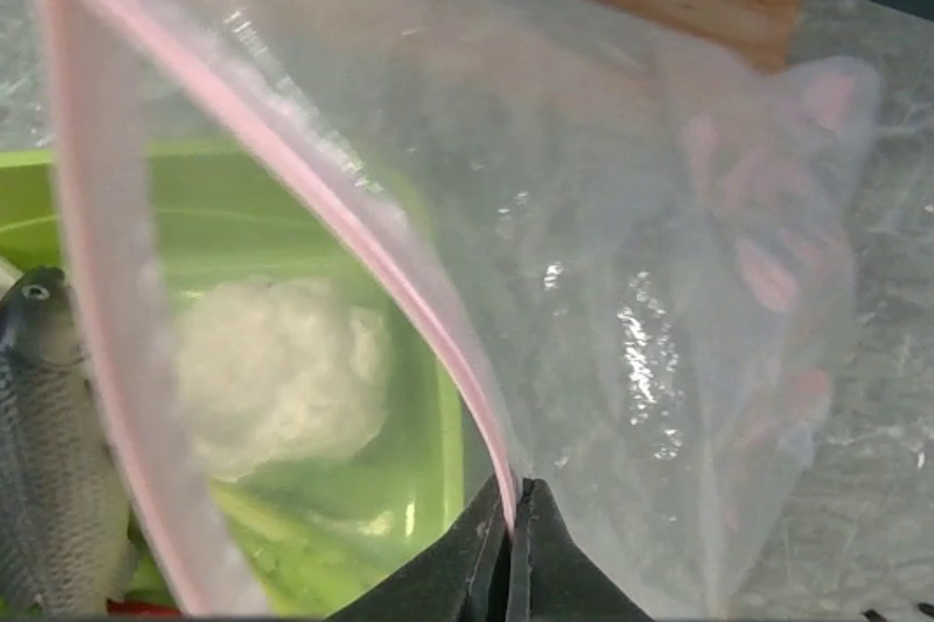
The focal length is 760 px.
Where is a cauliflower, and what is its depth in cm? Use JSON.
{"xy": [282, 346], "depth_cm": 32.8}
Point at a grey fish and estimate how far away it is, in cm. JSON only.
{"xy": [23, 497], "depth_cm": 31.4}
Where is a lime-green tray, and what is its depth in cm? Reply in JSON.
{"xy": [235, 226], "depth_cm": 40.4}
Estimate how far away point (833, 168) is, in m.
0.445
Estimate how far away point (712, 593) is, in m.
0.383
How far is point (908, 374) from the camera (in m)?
0.421
